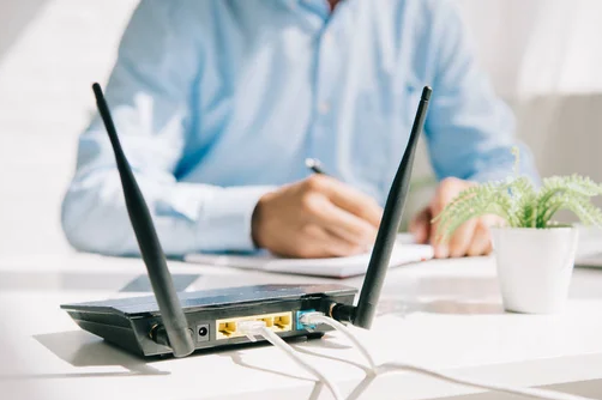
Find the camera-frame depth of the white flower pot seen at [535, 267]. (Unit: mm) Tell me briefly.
It's 788 mm away.

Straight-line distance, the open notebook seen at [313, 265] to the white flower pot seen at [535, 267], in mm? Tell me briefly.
About 298 mm, straight-line.

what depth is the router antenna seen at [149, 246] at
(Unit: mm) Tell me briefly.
Its depth is about 598 mm.

